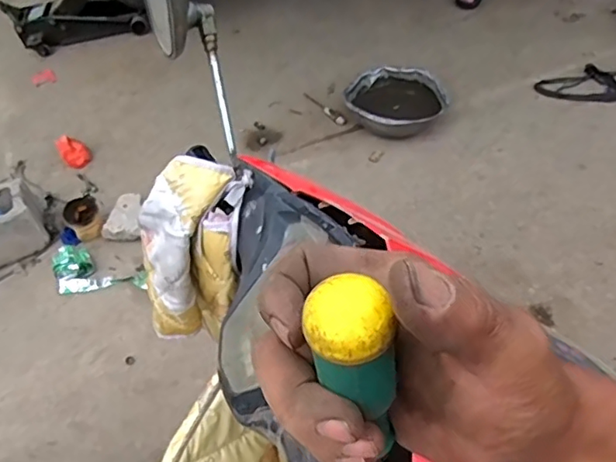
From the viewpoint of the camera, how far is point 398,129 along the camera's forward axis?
1.602 meters

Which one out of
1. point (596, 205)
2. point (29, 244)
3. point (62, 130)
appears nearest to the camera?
point (596, 205)

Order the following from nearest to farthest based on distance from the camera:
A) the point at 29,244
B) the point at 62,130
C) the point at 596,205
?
the point at 596,205 → the point at 29,244 → the point at 62,130

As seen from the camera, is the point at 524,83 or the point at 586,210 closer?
the point at 586,210

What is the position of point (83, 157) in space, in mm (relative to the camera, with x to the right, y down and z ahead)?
(-692, -226, 1729)

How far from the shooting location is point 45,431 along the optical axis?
1.327m

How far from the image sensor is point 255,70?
1.828m

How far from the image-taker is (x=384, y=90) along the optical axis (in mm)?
1647

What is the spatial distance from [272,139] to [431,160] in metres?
0.486

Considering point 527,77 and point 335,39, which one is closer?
point 527,77

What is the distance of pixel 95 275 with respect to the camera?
152.7cm

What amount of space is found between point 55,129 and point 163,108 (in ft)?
1.168

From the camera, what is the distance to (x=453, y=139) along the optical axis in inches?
61.69

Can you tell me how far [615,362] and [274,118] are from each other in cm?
112.8

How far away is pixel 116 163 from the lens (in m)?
1.738

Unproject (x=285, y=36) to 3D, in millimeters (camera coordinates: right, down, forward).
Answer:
(-76, -648, 1865)

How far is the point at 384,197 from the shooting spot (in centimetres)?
157.1

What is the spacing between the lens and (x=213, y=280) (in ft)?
1.991

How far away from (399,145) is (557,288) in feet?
1.887

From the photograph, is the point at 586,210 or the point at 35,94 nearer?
the point at 586,210

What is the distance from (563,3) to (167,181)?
56.54 inches

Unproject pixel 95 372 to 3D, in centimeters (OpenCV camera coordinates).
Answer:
(-53.0, 35.2, 139.7)

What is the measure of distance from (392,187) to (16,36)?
1.444 meters
